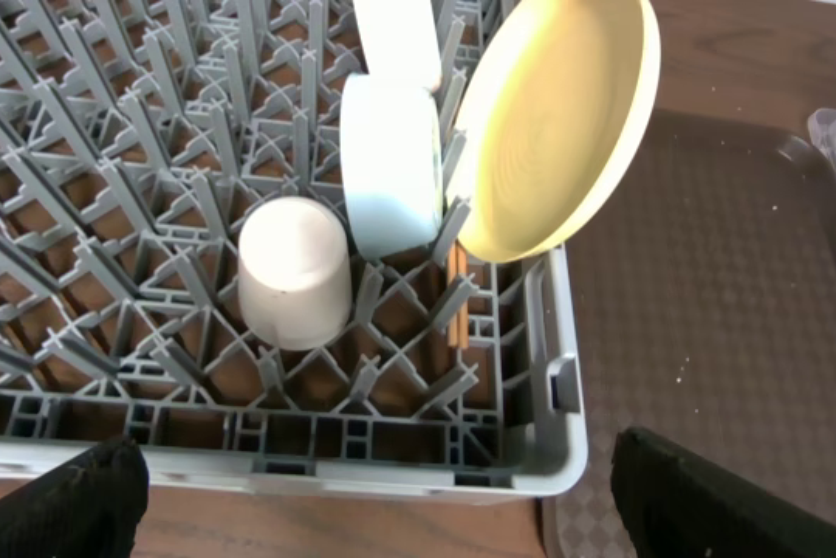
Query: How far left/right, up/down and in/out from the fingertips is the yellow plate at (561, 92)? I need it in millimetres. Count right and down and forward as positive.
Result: 118, -40, 264
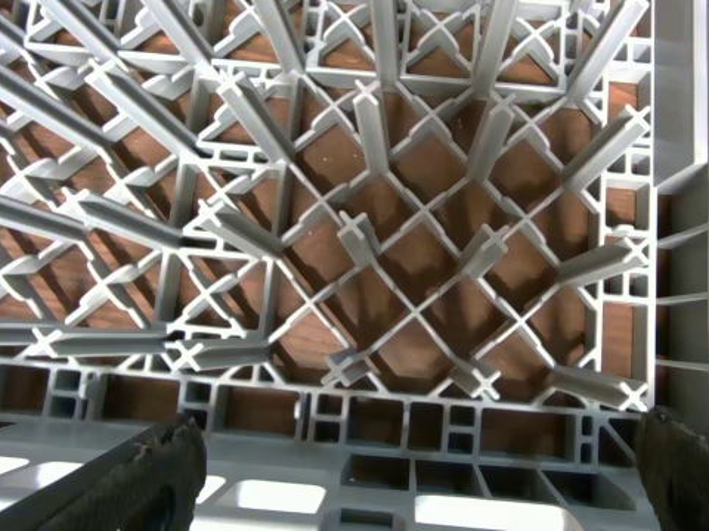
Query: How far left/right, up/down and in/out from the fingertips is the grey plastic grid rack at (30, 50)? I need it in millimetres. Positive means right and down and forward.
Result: -223, -63, 230
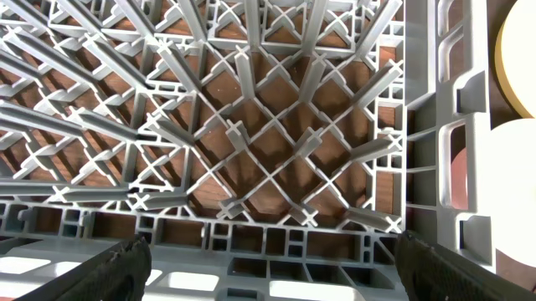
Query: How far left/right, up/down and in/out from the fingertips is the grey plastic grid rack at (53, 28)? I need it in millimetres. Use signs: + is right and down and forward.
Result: -220, -63, 229
